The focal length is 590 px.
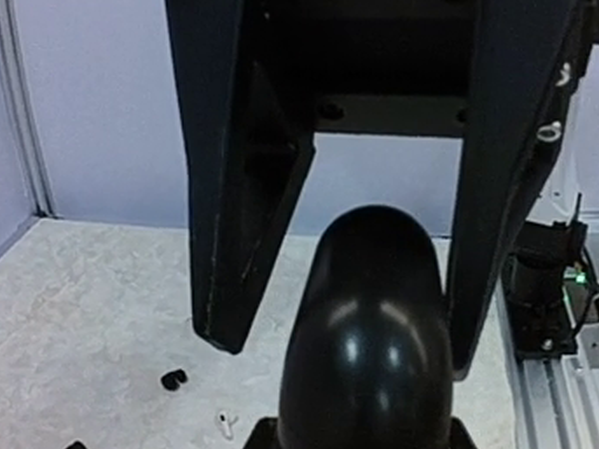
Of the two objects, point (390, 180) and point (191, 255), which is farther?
point (390, 180)

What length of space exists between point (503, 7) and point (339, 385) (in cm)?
7.3

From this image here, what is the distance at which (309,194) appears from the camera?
2.871 ft

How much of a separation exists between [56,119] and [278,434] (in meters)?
0.938

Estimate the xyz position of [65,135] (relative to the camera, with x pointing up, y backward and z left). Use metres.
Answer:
(0.136, -0.920, 0.386)

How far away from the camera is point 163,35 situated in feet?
2.633

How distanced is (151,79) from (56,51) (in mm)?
170

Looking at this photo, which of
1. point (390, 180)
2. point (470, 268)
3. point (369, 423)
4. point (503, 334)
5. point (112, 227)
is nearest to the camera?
point (369, 423)

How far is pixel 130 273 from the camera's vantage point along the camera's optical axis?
0.783 meters

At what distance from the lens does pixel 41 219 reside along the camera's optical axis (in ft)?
3.077

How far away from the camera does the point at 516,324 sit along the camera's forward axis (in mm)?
624

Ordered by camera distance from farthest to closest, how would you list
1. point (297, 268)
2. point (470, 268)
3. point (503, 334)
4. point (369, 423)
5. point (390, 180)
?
point (390, 180) → point (297, 268) → point (503, 334) → point (470, 268) → point (369, 423)

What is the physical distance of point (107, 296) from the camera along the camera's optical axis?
739mm

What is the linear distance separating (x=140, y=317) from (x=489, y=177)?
2.148 ft

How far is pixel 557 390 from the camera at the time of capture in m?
0.543

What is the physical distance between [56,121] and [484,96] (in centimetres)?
92.9

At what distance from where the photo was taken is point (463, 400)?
0.550m

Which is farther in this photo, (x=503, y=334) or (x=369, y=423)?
(x=503, y=334)

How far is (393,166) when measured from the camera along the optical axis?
0.830 meters

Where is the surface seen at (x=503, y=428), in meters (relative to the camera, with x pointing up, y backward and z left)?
(-0.196, -0.514, -0.185)

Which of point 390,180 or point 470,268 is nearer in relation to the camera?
point 470,268

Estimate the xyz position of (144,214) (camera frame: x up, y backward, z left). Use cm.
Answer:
(1.3, -96.4, 25.7)

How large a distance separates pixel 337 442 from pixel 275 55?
3.74 inches
